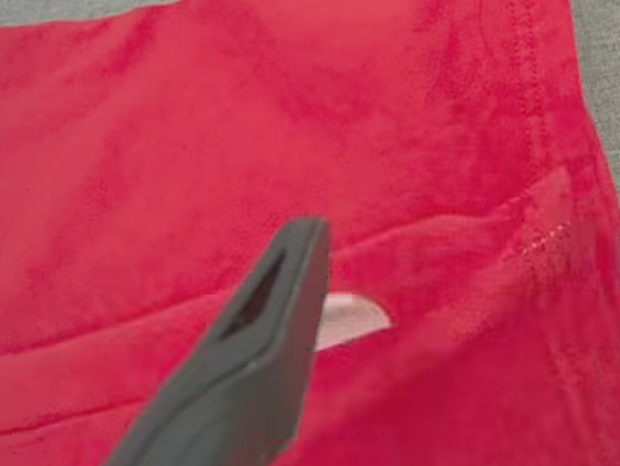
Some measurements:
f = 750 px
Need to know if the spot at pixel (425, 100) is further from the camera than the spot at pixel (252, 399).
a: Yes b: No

a

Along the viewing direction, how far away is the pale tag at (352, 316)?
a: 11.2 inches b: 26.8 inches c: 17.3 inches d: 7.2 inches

d

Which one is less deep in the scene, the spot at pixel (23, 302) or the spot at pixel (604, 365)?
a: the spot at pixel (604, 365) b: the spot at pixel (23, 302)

a

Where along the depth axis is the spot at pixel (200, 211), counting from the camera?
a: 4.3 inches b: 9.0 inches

b

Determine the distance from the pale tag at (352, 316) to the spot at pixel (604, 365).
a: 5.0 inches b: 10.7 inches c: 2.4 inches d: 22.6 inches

c

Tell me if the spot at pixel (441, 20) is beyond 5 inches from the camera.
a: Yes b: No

a

